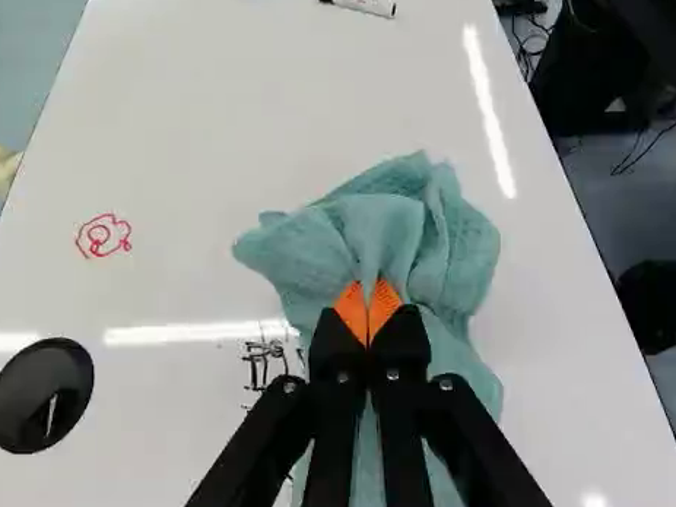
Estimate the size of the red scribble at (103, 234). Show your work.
True size ≈ 5.4 cm
Opposite edges: (76, 242), (130, 228)
Size in the image = √((130 − 76)² + (242 − 228)²) = 56 px
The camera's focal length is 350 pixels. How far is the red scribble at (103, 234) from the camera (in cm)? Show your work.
Depth = focal length × true size / size in the image = 350 × 5.4 / 56 = 33.8 cm
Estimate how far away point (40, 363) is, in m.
0.292
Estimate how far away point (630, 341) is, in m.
0.297
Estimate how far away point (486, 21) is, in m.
0.485
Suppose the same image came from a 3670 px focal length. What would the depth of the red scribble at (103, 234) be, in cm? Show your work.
Depth = focal length × true size / size in the image = 3670 × 5.4 / 56 = 353.9 cm
